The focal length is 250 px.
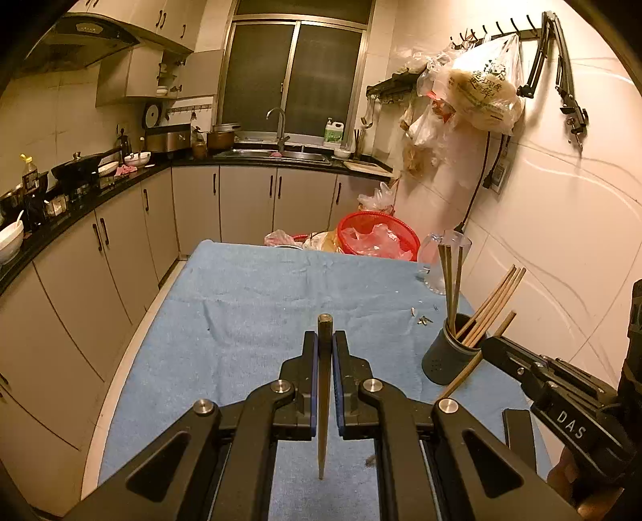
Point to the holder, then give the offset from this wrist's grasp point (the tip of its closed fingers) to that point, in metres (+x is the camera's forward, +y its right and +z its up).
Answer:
(443,363), offset (0.203, 0.195, -0.104)

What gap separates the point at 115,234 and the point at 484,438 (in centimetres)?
131.4

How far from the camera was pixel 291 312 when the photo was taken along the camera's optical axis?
1.471 ft

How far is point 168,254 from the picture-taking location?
1.482 meters

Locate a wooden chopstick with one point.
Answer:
(323,385)

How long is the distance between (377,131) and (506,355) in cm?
188.2

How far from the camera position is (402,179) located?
4.155 ft

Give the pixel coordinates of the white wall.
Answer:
(562, 241)

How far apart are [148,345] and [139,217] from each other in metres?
1.093

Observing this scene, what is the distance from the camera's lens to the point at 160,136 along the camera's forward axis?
1115 mm

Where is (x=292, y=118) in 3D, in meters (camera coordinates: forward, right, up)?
(1.734, -0.224, 1.296)

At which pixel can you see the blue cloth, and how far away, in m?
[249,321], 0.414 m

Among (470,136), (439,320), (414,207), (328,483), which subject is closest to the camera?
(328,483)

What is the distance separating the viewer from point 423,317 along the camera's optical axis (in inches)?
19.32

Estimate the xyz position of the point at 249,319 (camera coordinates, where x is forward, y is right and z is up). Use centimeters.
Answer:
(41.6, -12.3, -7.8)

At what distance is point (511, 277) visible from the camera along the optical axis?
0.316 meters

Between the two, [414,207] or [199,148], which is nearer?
[414,207]

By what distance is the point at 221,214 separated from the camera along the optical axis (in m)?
1.526

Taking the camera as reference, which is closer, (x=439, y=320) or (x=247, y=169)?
(x=439, y=320)

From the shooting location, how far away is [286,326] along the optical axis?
420mm

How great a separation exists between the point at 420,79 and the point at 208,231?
1558mm
